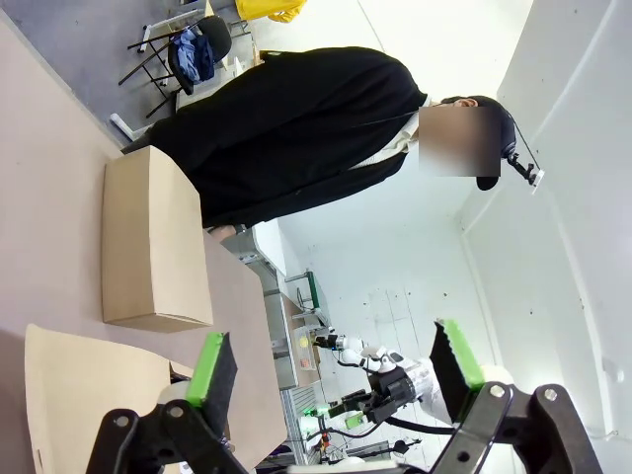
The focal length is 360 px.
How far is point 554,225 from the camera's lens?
2037mm

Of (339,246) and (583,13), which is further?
(339,246)

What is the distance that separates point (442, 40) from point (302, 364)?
2.56m

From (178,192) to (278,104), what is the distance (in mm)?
300

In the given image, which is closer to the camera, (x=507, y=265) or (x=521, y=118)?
(x=521, y=118)

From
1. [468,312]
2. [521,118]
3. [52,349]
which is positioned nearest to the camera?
[52,349]

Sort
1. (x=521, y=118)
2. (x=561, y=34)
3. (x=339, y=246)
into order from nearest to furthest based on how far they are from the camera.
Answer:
1. (x=561, y=34)
2. (x=521, y=118)
3. (x=339, y=246)

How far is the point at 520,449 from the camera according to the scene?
0.09 meters

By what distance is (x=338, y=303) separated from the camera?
3.52 meters

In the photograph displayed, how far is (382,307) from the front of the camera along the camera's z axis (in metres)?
3.41

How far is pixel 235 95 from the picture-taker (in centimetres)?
68.6

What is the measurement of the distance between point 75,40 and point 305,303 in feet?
7.67

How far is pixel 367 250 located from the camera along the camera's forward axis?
12.223ft

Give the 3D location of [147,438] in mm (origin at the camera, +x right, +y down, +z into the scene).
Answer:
(-49, 57, 85)

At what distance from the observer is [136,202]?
429 millimetres

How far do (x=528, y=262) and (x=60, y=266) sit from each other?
9.355ft

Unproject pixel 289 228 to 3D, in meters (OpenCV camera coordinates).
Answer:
(-0.269, -0.141, 3.699)

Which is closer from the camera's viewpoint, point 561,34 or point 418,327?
point 561,34

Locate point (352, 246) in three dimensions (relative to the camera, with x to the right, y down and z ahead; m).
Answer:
(0.383, 0.044, 3.784)

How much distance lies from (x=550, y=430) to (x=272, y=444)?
3.336ft

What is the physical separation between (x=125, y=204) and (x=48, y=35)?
1.63 m

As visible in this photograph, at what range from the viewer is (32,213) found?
30.5 cm

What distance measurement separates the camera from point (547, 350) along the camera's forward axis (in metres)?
2.20
